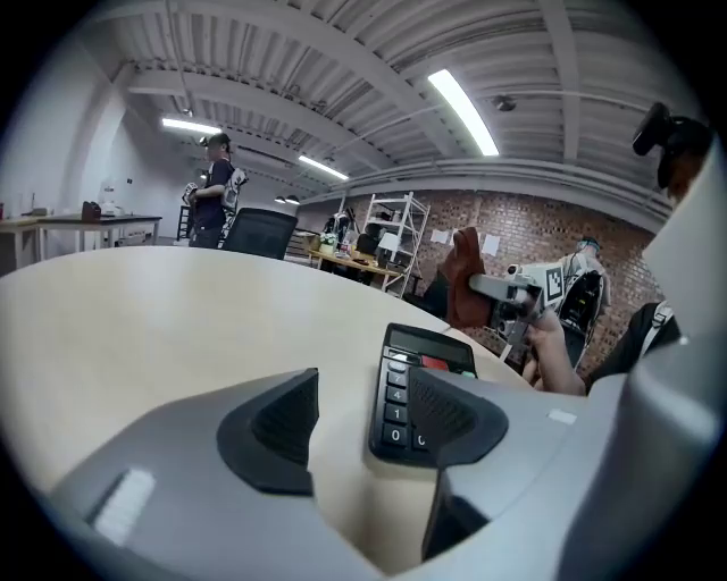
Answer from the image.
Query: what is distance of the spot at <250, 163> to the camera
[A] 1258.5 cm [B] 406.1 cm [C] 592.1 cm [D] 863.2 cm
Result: B
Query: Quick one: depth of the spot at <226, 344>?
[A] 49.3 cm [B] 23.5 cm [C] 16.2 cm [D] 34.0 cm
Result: C
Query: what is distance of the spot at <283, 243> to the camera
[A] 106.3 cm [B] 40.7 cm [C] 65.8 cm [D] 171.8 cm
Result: A
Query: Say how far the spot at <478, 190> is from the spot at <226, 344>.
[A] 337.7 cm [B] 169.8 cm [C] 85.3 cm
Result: A
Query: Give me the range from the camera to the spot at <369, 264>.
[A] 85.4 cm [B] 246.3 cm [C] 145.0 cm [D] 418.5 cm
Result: C
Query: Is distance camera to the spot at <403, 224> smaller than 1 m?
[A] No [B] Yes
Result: A
